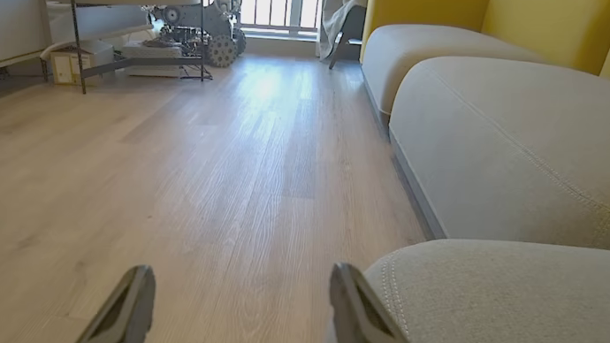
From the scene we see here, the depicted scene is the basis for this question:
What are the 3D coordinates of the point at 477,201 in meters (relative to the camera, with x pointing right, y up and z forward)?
(0.281, -0.052, 0.773)

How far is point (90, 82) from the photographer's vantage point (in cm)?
239.0

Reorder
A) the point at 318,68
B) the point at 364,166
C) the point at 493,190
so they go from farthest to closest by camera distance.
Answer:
the point at 318,68
the point at 364,166
the point at 493,190

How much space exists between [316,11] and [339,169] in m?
2.751

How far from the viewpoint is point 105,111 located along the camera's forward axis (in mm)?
1902

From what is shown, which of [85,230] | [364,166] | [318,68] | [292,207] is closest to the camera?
[85,230]

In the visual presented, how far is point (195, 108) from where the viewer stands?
204.7 centimetres

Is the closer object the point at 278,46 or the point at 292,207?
the point at 292,207

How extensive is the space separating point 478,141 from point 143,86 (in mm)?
2019

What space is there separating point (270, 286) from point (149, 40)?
2281mm

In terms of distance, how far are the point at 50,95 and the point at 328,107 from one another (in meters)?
1.414

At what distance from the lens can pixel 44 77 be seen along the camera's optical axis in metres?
2.417

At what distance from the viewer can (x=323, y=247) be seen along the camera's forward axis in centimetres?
100.9

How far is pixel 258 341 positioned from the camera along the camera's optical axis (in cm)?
71.2

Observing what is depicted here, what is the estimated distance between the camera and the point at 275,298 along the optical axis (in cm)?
82.2

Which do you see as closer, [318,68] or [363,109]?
[363,109]

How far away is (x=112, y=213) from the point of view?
3.476 feet

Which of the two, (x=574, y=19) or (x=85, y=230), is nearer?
(x=85, y=230)

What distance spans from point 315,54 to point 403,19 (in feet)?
3.939

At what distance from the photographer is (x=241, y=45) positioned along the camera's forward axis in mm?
3460

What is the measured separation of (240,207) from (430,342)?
2.965ft

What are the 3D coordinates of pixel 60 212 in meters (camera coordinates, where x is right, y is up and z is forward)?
(-0.620, -0.103, 1.030)

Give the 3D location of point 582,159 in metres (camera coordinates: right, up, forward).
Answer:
(0.359, 0.013, 0.633)
